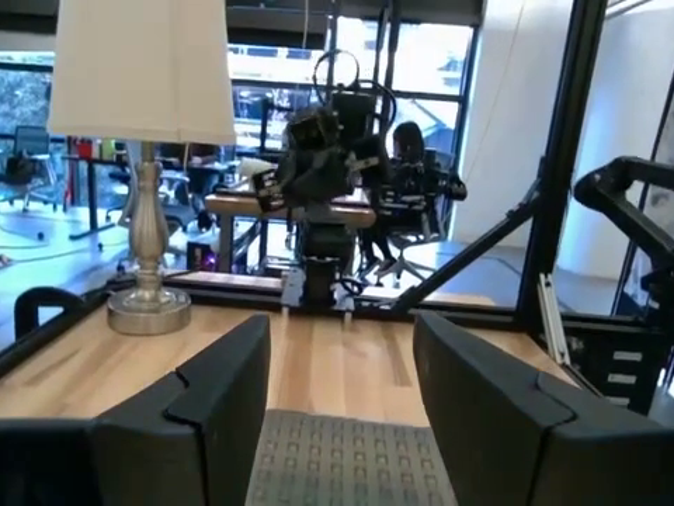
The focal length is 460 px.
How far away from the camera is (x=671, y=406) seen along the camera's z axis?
100.41 inches

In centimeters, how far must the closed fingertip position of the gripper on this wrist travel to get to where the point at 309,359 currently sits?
53.7

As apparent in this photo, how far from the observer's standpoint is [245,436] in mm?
80

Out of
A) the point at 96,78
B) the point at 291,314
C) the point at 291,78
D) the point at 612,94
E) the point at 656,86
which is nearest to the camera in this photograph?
the point at 96,78

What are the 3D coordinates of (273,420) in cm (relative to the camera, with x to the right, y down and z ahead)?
(-5.4, 14.2, 37.9)

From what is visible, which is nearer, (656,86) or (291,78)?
(656,86)

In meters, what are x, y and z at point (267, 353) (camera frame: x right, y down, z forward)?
(-0.016, 0.022, 0.100)

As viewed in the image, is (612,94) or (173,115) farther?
(612,94)

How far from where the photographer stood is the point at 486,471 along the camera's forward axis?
0.075 meters

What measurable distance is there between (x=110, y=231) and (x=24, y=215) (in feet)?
3.284

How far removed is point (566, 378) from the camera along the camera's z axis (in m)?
0.661

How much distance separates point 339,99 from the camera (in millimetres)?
619

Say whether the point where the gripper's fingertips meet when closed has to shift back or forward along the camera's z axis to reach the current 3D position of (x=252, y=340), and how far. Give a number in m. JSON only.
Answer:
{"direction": "back", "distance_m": 0.021}

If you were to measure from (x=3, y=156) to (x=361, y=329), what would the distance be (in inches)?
211.09

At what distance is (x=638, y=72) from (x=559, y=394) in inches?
175.85

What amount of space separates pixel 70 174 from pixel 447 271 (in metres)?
4.866

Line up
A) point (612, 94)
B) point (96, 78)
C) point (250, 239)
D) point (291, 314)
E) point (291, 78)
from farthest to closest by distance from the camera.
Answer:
point (291, 78) > point (612, 94) > point (250, 239) > point (291, 314) > point (96, 78)

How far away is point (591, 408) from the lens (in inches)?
2.53

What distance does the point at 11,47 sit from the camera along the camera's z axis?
14.501ft

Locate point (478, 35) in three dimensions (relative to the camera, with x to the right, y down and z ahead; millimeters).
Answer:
(1326, -2053, 4406)

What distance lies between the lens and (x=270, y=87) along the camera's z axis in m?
4.307

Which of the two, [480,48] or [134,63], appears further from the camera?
[480,48]

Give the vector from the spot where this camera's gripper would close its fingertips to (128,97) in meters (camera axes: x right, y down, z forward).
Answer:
(-0.261, -0.213, 0.437)

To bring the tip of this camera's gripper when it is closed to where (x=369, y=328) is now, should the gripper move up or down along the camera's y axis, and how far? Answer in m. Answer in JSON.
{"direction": "down", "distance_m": 0.105}

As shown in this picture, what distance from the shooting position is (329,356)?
0.646 metres
